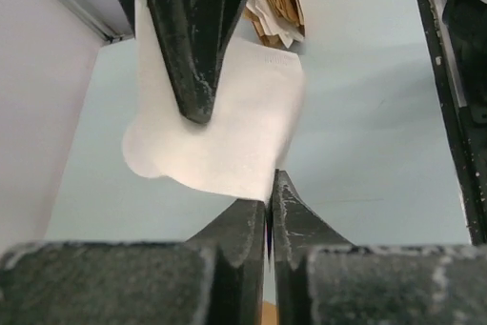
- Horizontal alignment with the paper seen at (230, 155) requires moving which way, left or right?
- Should be left.
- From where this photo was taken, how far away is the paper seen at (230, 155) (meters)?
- Approximately 0.135 m.
